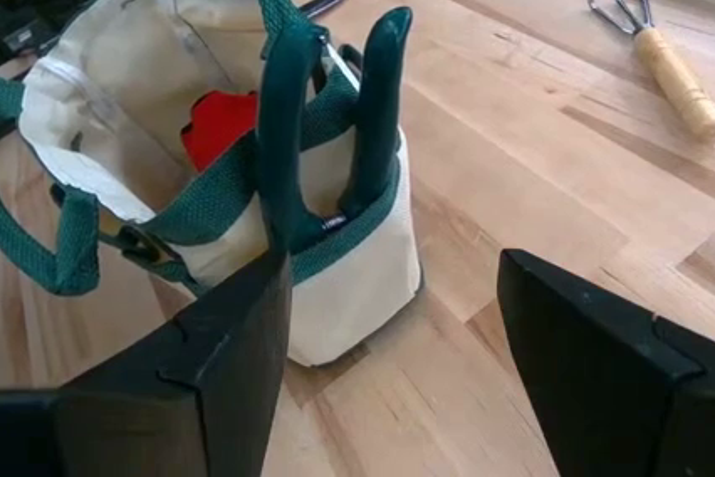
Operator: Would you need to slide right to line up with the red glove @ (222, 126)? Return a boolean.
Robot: false
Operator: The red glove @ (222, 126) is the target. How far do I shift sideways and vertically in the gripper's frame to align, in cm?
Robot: Left: 8.5 centimetres, down: 2.8 centimetres.
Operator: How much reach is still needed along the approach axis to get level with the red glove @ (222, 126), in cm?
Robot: 20.3 centimetres.
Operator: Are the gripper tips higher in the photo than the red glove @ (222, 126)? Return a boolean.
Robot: False.
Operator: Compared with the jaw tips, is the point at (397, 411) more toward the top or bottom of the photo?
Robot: Bottom.
